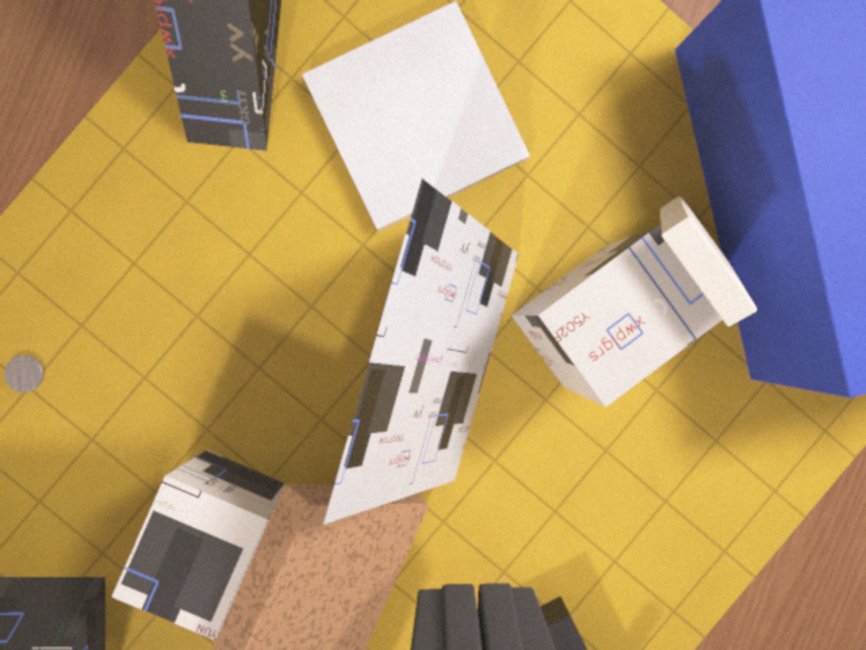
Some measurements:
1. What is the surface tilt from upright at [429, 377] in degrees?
27°
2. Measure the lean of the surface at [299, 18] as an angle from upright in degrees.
90°
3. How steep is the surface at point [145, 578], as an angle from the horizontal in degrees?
0°
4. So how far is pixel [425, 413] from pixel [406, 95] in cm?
15.7 centimeters
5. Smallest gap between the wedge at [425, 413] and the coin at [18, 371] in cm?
16.1 centimeters
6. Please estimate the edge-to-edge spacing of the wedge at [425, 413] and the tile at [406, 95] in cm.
0.6 centimeters
